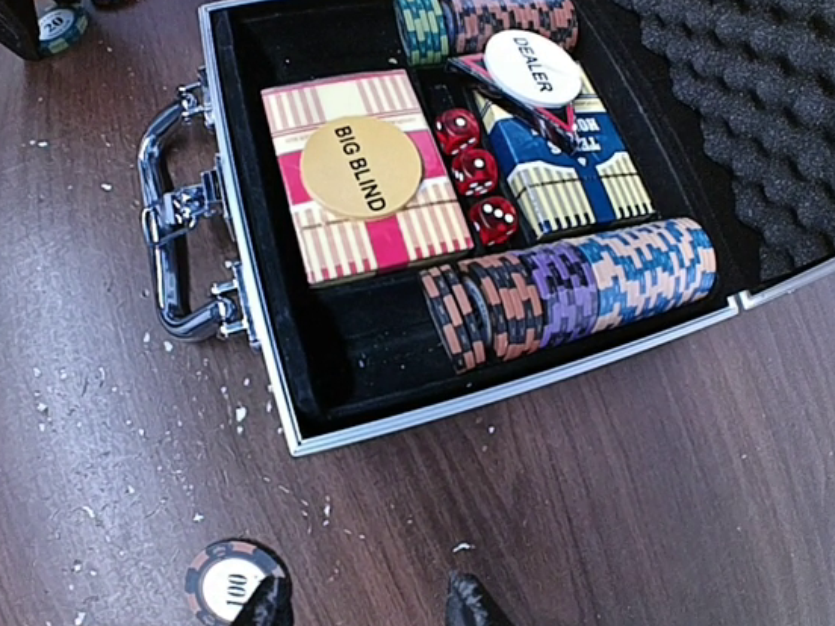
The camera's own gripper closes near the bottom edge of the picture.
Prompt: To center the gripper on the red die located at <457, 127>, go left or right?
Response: right

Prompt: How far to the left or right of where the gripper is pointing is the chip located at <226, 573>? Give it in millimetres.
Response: 54 millimeters to the left

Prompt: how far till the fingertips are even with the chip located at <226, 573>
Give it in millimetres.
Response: approx. 59 millimeters

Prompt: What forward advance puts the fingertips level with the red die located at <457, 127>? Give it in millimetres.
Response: approx. 166 millimeters

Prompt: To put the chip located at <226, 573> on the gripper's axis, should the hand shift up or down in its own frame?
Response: down

